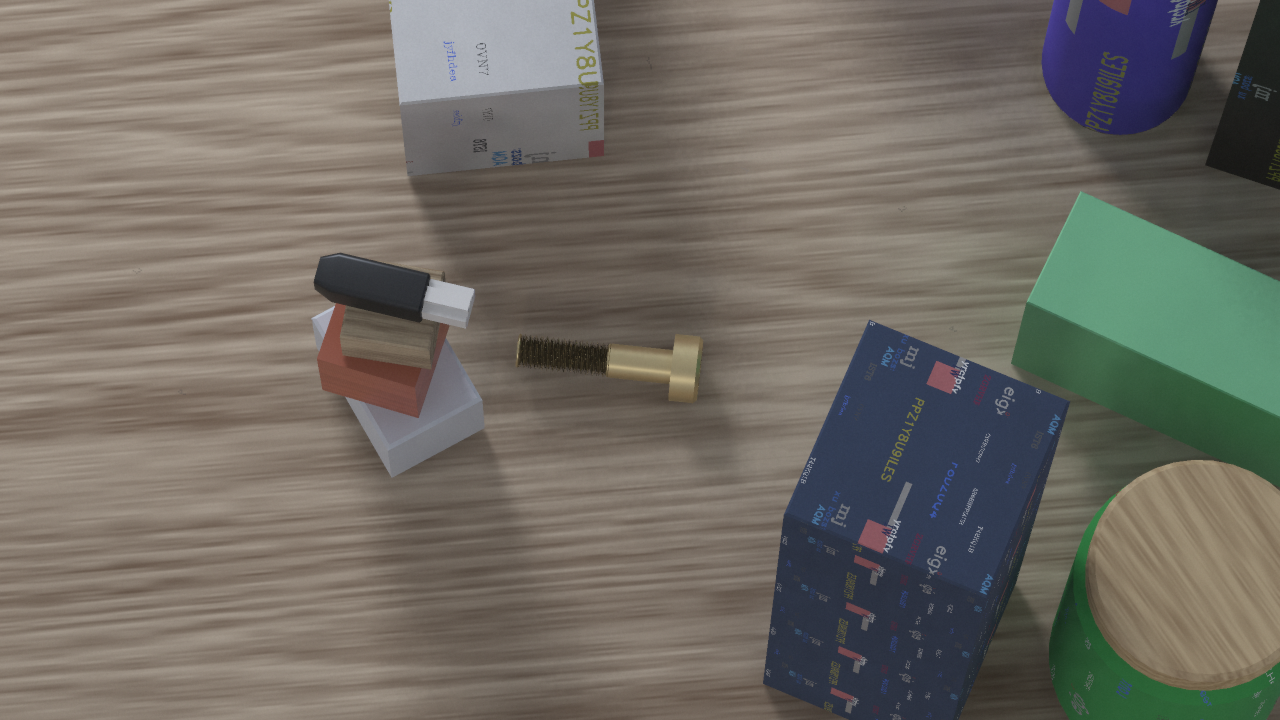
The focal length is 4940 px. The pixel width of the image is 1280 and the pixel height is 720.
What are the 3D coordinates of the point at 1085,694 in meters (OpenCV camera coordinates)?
(0.145, 0.109, 1.605)

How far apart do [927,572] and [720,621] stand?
0.216m

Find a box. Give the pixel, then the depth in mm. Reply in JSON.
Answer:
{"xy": [907, 531], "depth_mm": 1458}

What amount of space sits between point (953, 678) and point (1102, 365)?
5.92 inches

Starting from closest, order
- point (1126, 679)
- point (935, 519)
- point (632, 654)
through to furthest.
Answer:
1. point (935, 519)
2. point (1126, 679)
3. point (632, 654)

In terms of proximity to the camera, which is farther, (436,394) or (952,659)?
(436,394)

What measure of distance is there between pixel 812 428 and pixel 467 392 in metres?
0.121

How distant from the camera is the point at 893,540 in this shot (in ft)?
4.780

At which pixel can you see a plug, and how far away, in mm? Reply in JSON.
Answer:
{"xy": [392, 290], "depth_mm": 1589}

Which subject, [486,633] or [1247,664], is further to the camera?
[486,633]

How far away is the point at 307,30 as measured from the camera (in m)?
1.726

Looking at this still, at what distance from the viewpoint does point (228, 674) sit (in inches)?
65.12

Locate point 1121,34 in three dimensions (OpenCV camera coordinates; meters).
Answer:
(0.158, -0.107, 1.625)

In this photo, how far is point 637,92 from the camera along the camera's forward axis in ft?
5.641

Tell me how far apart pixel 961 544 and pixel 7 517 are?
14.77 inches

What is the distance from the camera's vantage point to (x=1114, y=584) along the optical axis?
1.545m

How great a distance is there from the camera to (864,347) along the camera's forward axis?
4.841 feet

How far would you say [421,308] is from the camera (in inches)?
62.59

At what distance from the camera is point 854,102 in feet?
5.639
